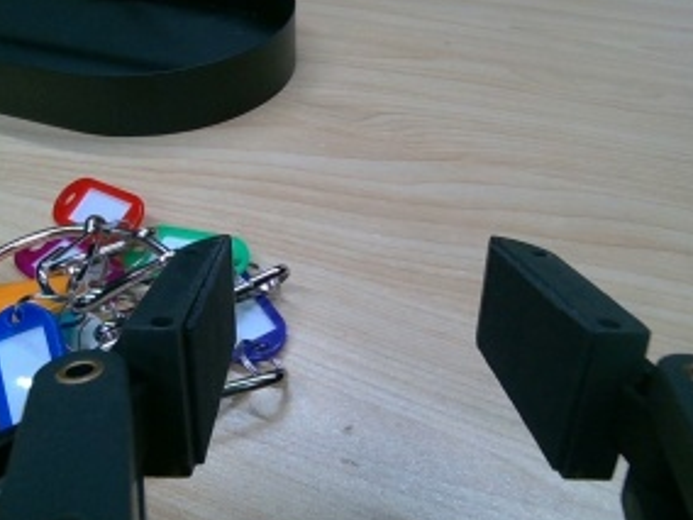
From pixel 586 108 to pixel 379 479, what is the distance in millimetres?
221

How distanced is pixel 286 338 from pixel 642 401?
0.108 metres

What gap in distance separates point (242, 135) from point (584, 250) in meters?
0.151

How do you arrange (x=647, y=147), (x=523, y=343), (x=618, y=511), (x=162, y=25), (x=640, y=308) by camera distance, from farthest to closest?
(x=162, y=25)
(x=647, y=147)
(x=640, y=308)
(x=618, y=511)
(x=523, y=343)

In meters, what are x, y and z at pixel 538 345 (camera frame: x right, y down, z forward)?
(0.029, 0.013, 0.084)

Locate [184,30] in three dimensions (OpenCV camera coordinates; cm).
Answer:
(-9.9, -14.0, 31.6)

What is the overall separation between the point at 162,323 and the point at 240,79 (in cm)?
19.3

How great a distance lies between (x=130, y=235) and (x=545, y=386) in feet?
0.438

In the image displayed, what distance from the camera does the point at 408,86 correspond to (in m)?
0.281

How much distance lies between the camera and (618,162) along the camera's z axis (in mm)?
241

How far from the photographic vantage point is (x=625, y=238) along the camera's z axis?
20.6 cm

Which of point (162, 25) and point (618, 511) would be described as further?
point (162, 25)

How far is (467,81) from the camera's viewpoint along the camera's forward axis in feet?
0.943

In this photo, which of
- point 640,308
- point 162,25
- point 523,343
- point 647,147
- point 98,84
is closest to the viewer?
point 523,343

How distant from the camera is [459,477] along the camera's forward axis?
0.139 m

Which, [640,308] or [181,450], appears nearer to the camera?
[181,450]

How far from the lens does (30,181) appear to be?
211 mm

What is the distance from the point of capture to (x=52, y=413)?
0.059 m

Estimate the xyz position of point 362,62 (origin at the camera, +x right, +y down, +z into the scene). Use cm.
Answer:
(0.8, -11.1, 29.8)

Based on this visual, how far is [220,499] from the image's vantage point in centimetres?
13.0

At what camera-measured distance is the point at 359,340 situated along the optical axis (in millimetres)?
166

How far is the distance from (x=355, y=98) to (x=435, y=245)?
0.354 ft
